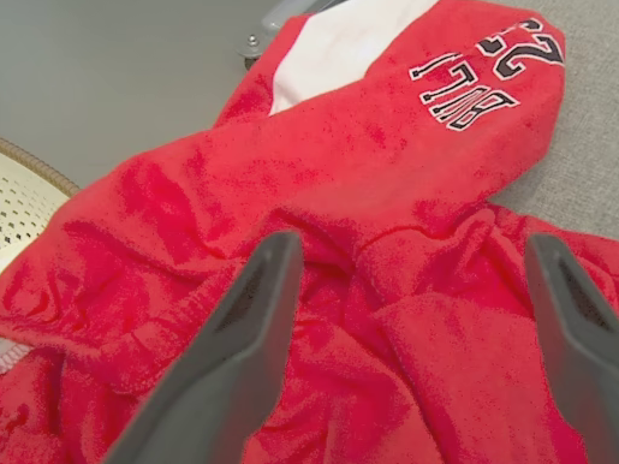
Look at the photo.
Q: I want the one farther from the camera, the point at (374,4) or the point at (206,238).
A: the point at (374,4)
Q: Determine the distance from the point at (374,4) to the point at (72,451).
A: 231 millimetres
Q: What distance separates the point at (380,149) from the camera?
A: 229 millimetres
Q: Which of the point at (72,451) and the point at (246,396) is at the front, depth-wise?
A: the point at (246,396)
